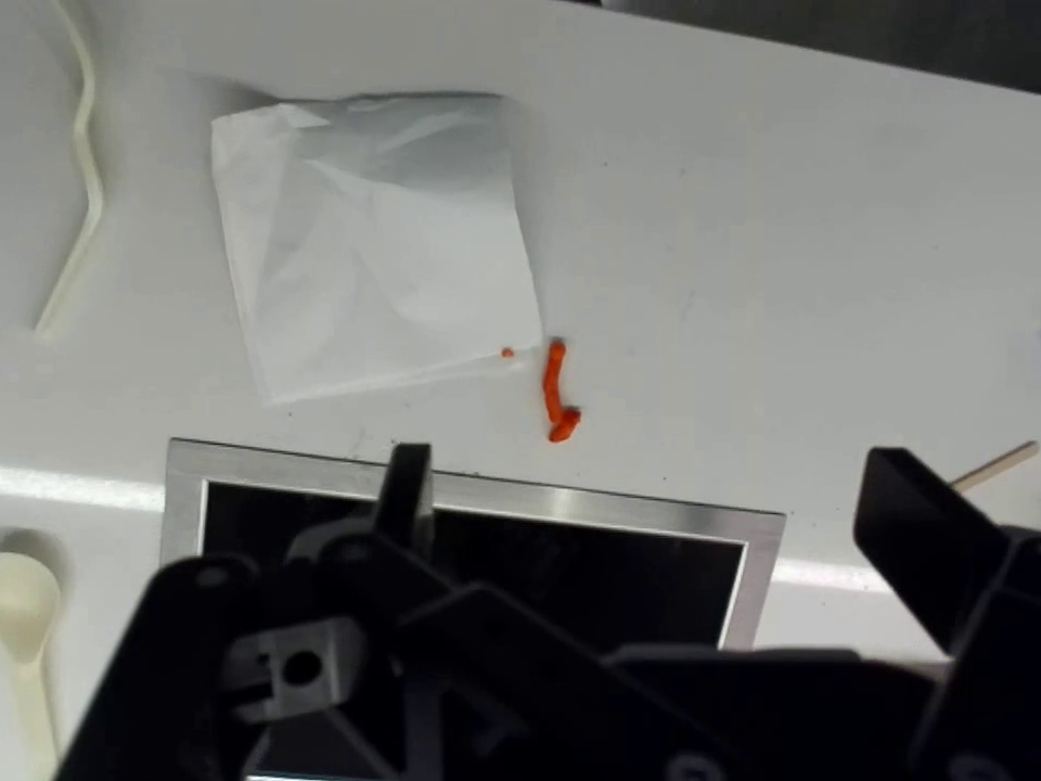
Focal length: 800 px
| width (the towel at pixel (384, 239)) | 12.2 cm |
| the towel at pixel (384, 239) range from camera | 33.3 cm |
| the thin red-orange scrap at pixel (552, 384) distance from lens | 35.4 cm |
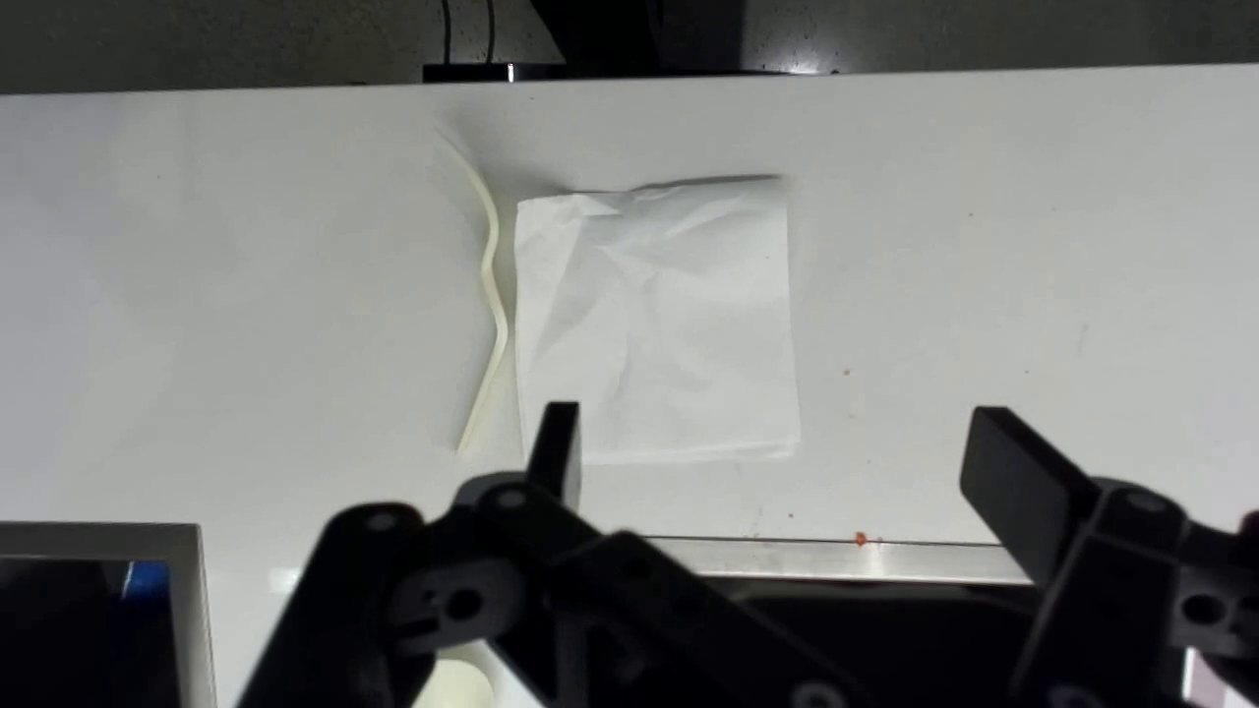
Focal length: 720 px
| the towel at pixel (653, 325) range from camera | 31.9 cm |
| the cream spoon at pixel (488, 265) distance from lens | 30.9 cm |
